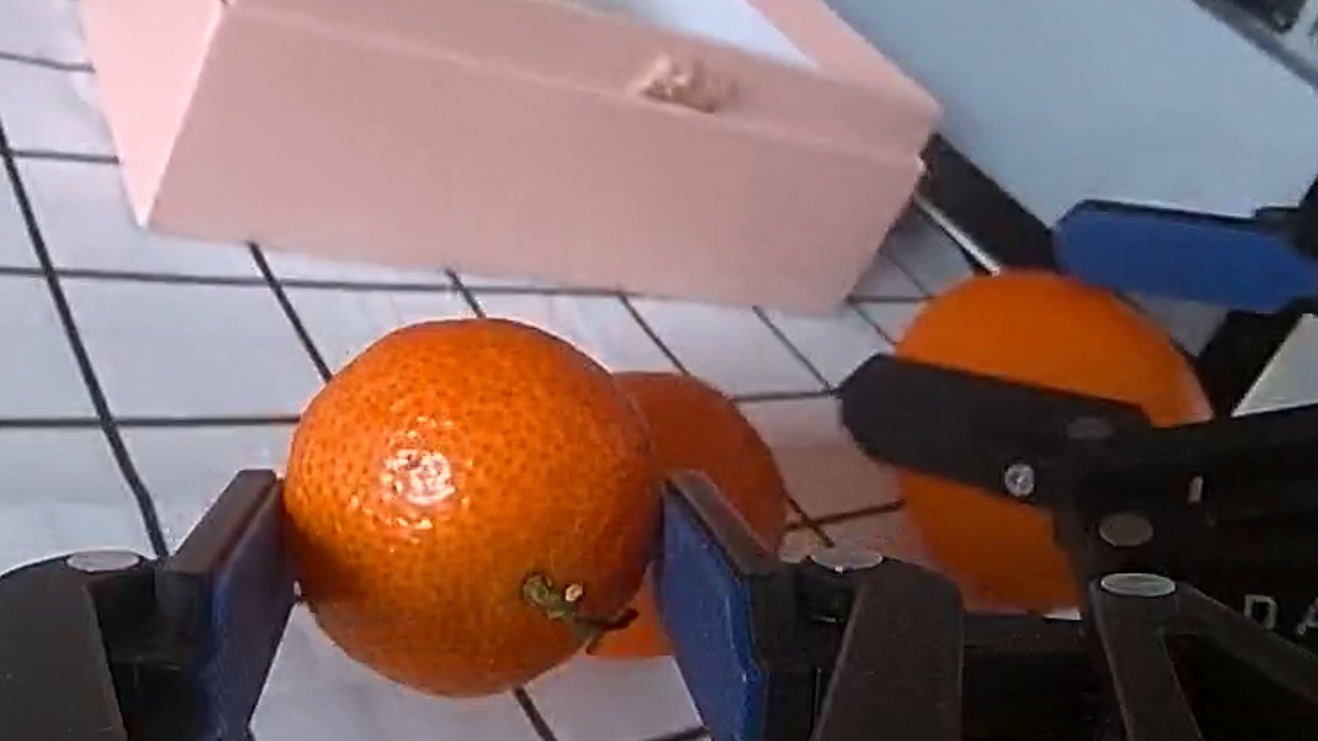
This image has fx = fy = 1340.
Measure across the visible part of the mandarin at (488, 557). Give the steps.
True size ≈ 3.9 cm
Edge pixels: (427, 322), (522, 686)
Size in pixels = √((522 - 427)² + (686 - 322)²) = 376 px
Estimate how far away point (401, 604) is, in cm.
12.5
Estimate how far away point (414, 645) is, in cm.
12.7
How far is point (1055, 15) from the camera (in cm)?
38.1
